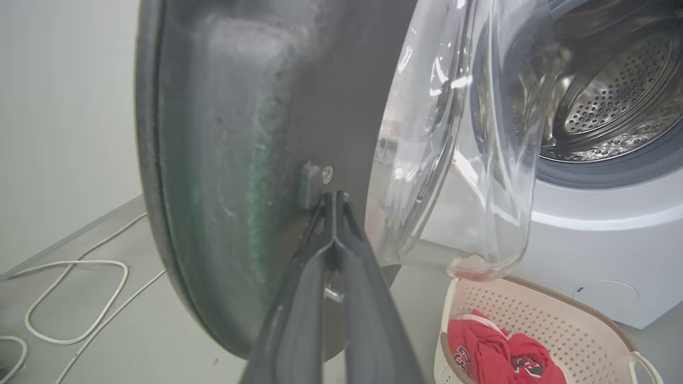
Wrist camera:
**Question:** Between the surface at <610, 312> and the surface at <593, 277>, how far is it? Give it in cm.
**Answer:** Roughly 11.4 centimetres in a straight line.

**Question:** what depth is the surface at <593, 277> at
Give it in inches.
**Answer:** Looks like 20.5 inches.

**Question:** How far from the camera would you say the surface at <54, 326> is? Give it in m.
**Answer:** The camera is 0.555 metres from the surface at <54, 326>.

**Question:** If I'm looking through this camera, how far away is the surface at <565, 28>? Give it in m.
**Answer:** Maybe 0.624 metres.

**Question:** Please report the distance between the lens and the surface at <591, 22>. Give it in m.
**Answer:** About 0.597 metres from the camera.

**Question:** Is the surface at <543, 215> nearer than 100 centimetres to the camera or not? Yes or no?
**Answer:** yes

